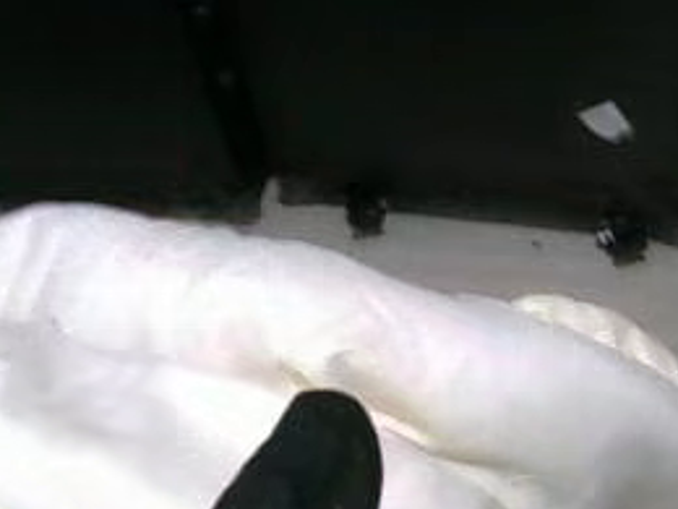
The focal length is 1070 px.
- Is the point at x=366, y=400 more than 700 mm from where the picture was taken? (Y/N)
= N
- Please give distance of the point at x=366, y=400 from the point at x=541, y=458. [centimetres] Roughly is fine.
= 7
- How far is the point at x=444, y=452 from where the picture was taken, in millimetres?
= 395
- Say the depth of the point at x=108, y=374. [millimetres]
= 386
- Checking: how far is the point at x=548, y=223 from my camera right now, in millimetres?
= 1091
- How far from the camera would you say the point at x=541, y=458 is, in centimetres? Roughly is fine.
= 41
